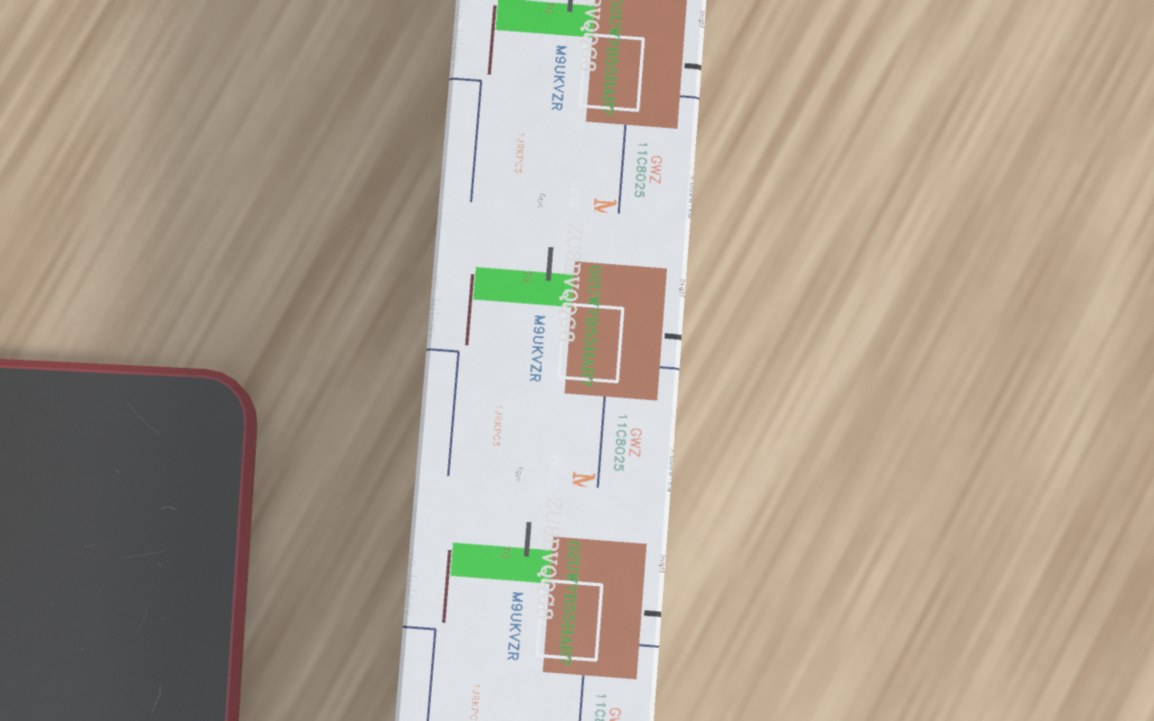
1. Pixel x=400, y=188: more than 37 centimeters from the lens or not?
yep
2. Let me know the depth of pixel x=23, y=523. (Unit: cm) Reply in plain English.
It's about 55.8 centimeters away.
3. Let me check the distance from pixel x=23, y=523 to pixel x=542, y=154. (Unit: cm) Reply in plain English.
Roughly 12.7 centimeters in a straight line.
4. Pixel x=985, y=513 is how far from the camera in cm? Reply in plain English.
Around 56.8 centimeters.
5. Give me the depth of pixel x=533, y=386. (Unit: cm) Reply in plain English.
Its depth is about 52.7 centimeters.
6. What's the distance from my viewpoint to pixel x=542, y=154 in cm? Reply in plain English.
53.3 centimeters from the camera.
